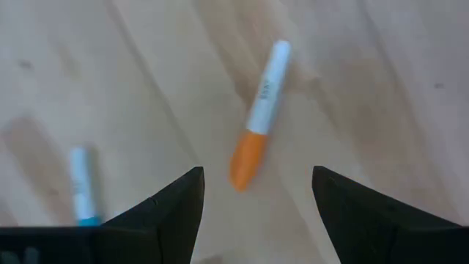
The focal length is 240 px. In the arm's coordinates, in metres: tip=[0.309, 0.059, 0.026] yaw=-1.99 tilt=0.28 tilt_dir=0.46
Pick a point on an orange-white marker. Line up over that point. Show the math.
Orange-white marker: at (246, 160)
Going straight down, the gripper lands at: (265, 154)
Gap right in the image ≈ -0.010 m
Gap up in the image ≈ -0.004 m
Image right, in the arm's axes = (cos(yaw), sin(yaw)) = (cos(-1.99), sin(-1.99)) = (-0.407, -0.913)
Image up, in the arm's axes = (-sin(yaw), cos(yaw)) = (0.913, -0.407)
Move = gap right × image right + gap up × image up = -0.010 × (-0.407, -0.913) + (-0.004) × (0.913, -0.407) = (0.000, 0.011) m
Target = tip + move = (0.309, 0.059) + (0.000, 0.011) = (0.309, 0.070) m
Distance to move = √(0.000² + 0.011²) = 0.011 m
Already lined up (within 0.02 m)? 0.011 < 0.02, so yes
